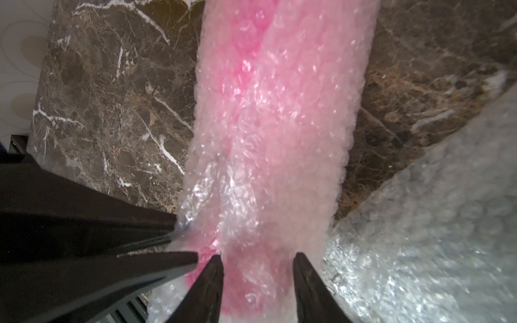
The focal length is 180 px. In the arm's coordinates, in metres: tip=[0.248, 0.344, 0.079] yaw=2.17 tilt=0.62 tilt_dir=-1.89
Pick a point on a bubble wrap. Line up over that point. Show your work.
Bubble wrap: at (421, 258)
Spot straight below the gripper: (289, 224)
Gap right in the image ~ 0.087 m
Gap up in the image ~ -0.007 m
Image right, in the arm's axes = (cos(yaw), sin(yaw)) = (cos(2.17), sin(2.17)) = (-0.564, 0.826)
Image up, in the arm's axes = (-sin(yaw), cos(yaw)) = (-0.826, -0.564)
Move = gap right * image right + gap up * image up = 0.087 * (-0.564, 0.826) + (-0.007) * (-0.826, -0.564) = (-0.043, 0.076) m
Goal = tip + move = (0.248, 0.344) + (-0.043, 0.076) = (0.205, 0.420) m
Length of the move = sqrt((-0.043)**2 + 0.076**2) = 0.087 m
Lined up already (within 0.02 m)? 0.087 >= 0.02, so no
